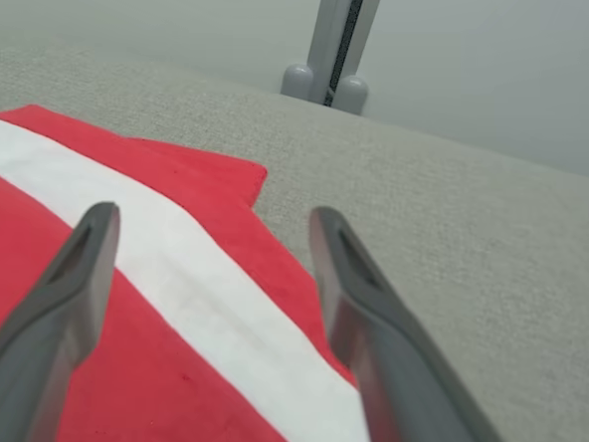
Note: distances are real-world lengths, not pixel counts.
1. What distance is there between pixel 370,349 and pixel 149,33? Roughly is fine. Tell me briefly.
The distance of pixel 370,349 from pixel 149,33 is about 648 millimeters.
2. Work out which of pixel 331,113 and pixel 382,98 is closer to the camera. Answer in a sentence.
Looking at pixel 331,113 and pixel 382,98, the camera sits closer to pixel 331,113.
3. I want to know how far pixel 79,303 is from the camera. Roughly is fine. Tell me briefly.
Pixel 79,303 is at a depth of 74 millimeters.
4. How far back from the lens is pixel 533,256? Roughly is fine. Tell me briefly.
From the lens, pixel 533,256 is about 273 millimeters away.
5. If you measured straight from pixel 398,357 to pixel 382,98 with a ruler, what would you get? Roughly is fine. Tell me briefly.
Going straight from pixel 398,357 to pixel 382,98 covers 590 millimeters.
6. Is the distance from the camera to pixel 398,357 smaller than the distance from the camera to pixel 149,33? Yes or no?
yes
